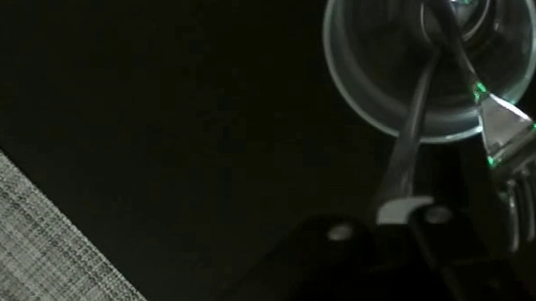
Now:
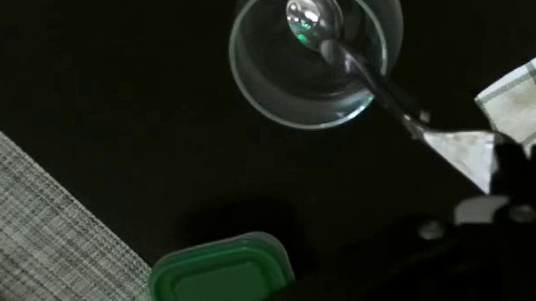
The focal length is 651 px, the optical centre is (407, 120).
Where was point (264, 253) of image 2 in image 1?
out of view
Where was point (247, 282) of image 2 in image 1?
out of view
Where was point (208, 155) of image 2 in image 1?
[259, 222]
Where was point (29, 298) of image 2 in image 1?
out of view
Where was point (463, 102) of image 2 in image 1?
out of view
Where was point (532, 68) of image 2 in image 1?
out of view
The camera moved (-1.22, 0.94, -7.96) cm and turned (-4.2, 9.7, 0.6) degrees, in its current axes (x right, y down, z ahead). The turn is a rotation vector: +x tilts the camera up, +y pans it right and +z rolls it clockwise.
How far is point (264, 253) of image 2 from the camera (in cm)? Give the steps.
In image 1: out of view, so can't triangulate
Estimated depth ≈ 40.8 cm
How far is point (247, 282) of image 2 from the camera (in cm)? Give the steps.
In image 1: out of view, so can't triangulate
Estimated depth ≈ 41.5 cm
